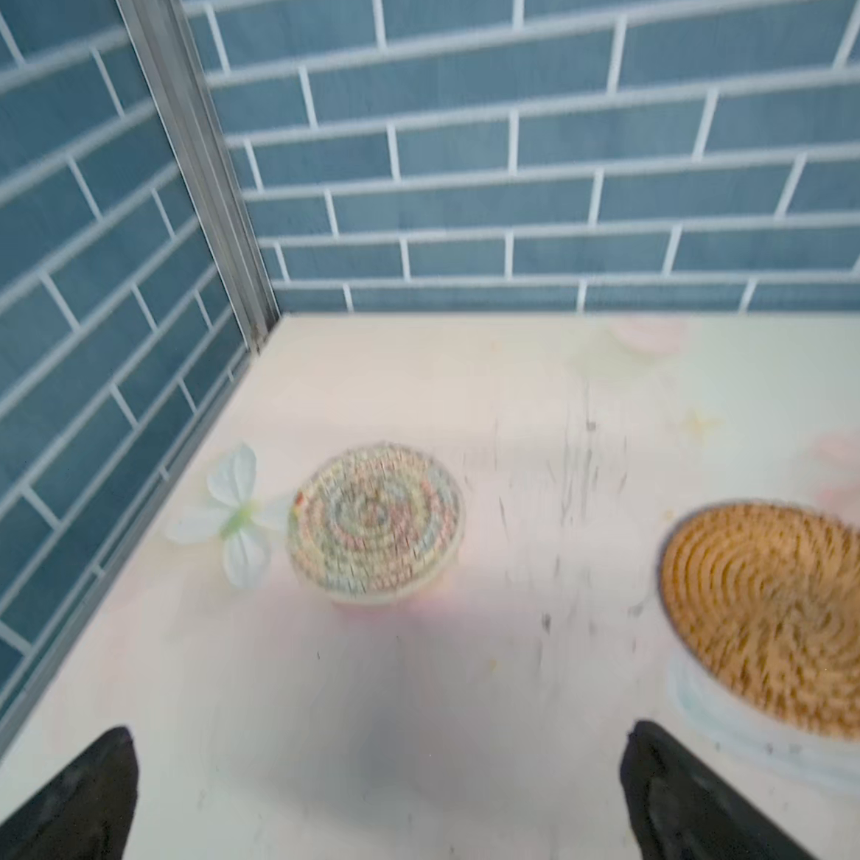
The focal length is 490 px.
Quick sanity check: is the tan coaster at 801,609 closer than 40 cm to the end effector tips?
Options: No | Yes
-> Yes
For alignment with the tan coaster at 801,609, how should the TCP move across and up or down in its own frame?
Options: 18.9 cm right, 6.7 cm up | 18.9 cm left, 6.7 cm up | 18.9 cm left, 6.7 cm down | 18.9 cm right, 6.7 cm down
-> 18.9 cm right, 6.7 cm down
